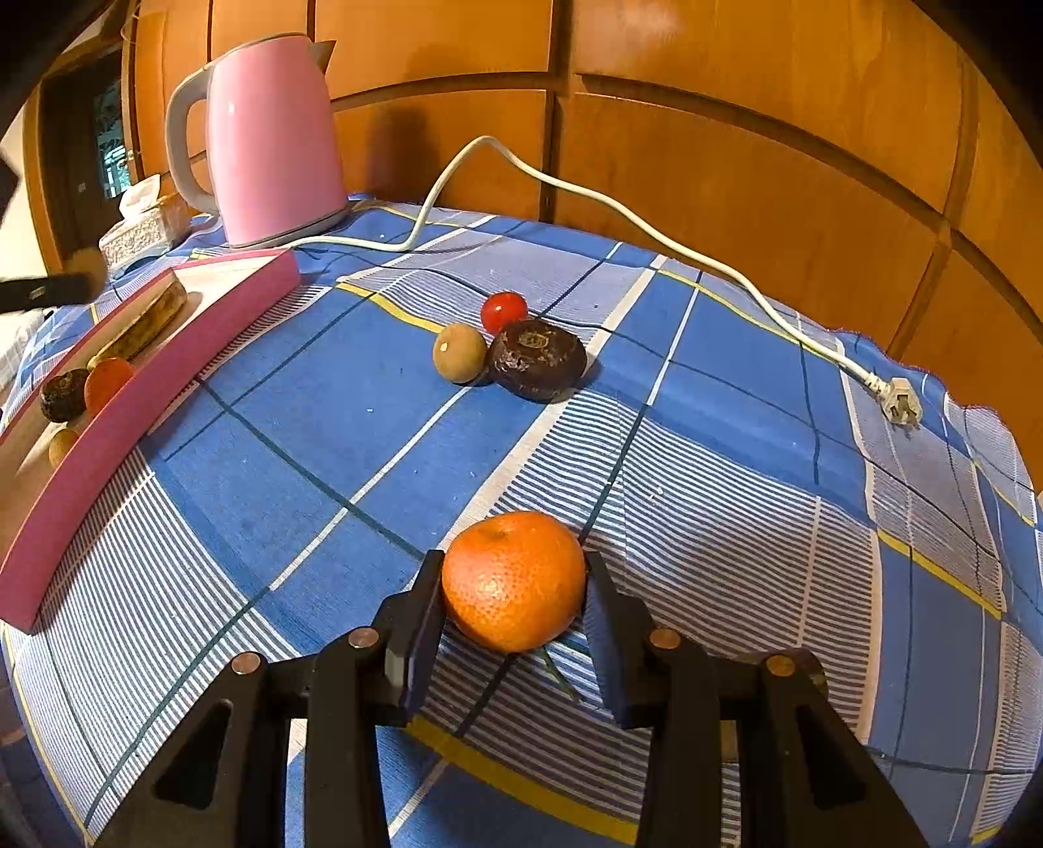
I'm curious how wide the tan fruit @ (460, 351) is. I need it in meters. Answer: 0.025
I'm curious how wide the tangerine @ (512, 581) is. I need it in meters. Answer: 0.039
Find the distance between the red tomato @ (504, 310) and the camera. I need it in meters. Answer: 0.196
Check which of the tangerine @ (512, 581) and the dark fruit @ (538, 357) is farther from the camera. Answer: dark fruit
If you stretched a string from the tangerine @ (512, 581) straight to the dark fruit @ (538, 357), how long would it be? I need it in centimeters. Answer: 10.4
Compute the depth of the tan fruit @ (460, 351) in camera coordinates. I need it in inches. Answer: 6.8
